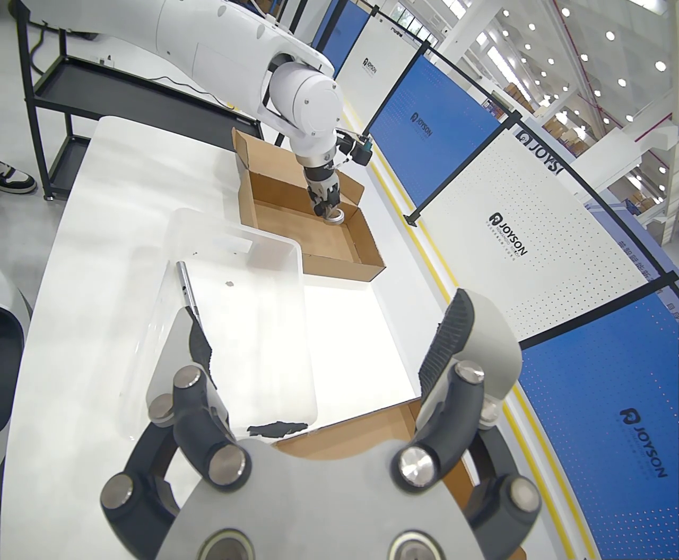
The camera is separated from the point at (358, 52) by 2989 millimeters.
The point at (386, 251) is at a depth of 1961 millimeters.
The point at (283, 325) lies at roughly 436 millimeters from the camera.
